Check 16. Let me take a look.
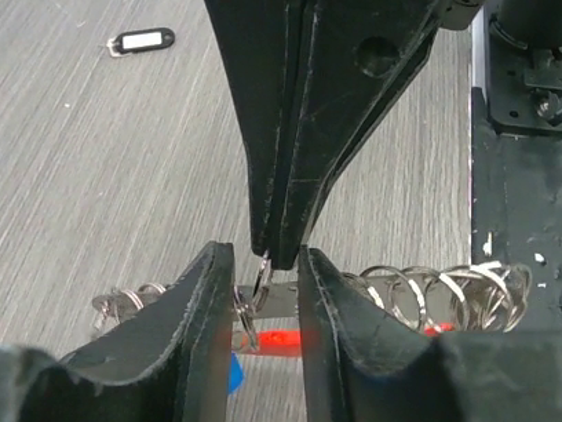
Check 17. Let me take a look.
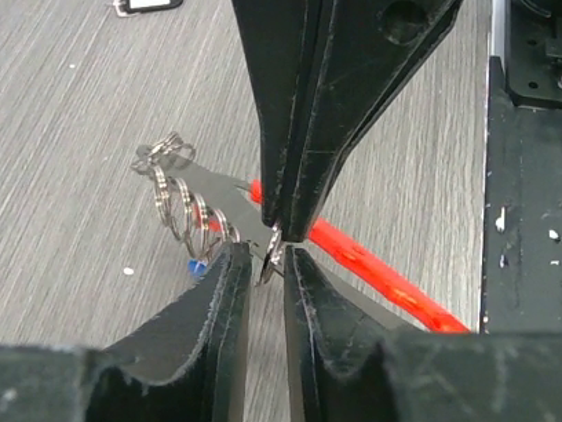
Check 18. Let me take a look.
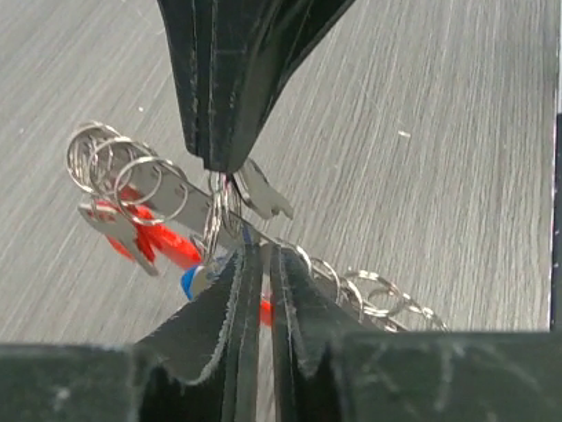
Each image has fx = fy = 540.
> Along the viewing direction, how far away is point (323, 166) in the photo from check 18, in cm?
About 35.6 cm
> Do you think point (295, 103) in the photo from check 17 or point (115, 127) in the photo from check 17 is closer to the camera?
Point (295, 103) in the photo from check 17
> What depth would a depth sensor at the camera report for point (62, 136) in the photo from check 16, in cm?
About 37.9 cm
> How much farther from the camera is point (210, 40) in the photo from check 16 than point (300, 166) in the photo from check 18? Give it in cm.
7.1 cm
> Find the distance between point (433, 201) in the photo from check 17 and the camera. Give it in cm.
About 31.6 cm
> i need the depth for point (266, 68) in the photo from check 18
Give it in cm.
About 11.9 cm
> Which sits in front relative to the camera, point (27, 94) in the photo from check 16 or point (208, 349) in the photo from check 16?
Point (208, 349) in the photo from check 16
